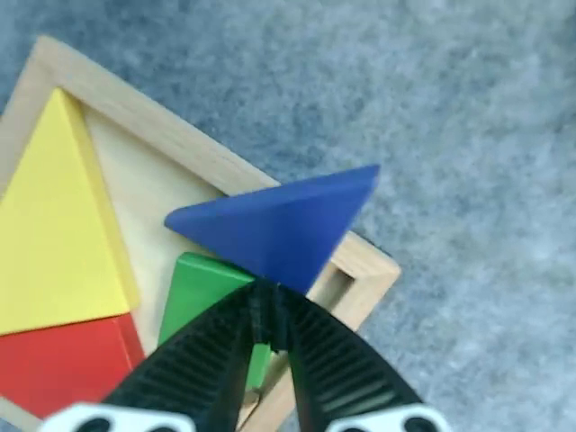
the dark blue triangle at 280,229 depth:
11 cm.
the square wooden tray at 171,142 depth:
11 cm.
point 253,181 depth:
12 cm.
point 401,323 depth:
13 cm.
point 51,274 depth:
12 cm.
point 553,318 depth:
12 cm.
